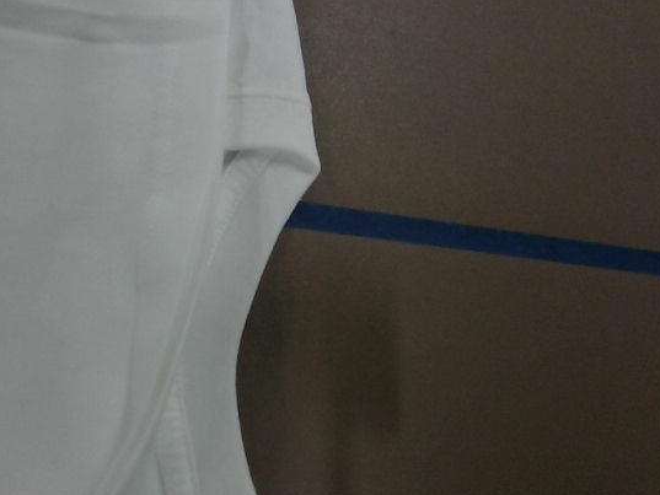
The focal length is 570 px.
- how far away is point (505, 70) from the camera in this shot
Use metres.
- 0.23 metres from the camera.
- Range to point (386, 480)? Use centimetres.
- About 19 centimetres.
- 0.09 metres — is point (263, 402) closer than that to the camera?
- No.
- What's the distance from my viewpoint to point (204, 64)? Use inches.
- Close to 8 inches.
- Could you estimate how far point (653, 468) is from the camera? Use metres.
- Approximately 0.23 metres.
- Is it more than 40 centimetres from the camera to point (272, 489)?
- No.
